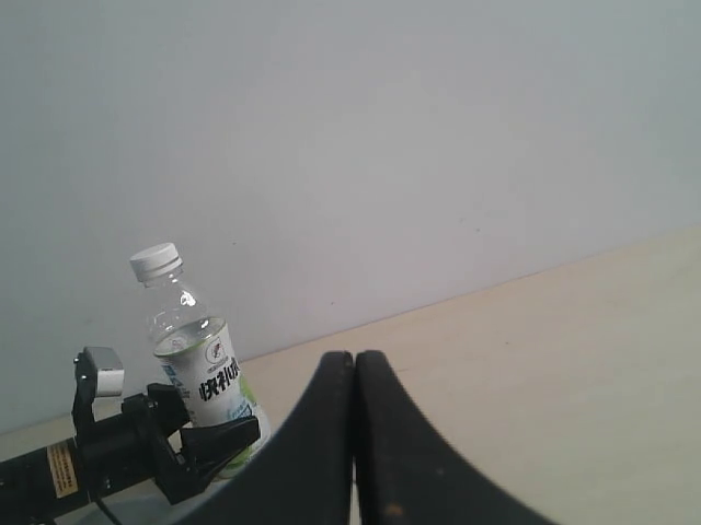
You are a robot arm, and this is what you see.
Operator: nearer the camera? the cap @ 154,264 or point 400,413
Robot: Point 400,413
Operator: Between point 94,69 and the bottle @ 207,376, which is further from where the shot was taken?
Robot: Point 94,69
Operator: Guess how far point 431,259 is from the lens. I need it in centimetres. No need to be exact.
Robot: 69 centimetres
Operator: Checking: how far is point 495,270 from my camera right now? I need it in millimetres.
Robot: 695 millimetres
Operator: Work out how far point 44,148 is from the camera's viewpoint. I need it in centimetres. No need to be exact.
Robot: 63 centimetres
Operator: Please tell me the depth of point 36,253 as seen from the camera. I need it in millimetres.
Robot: 678 millimetres
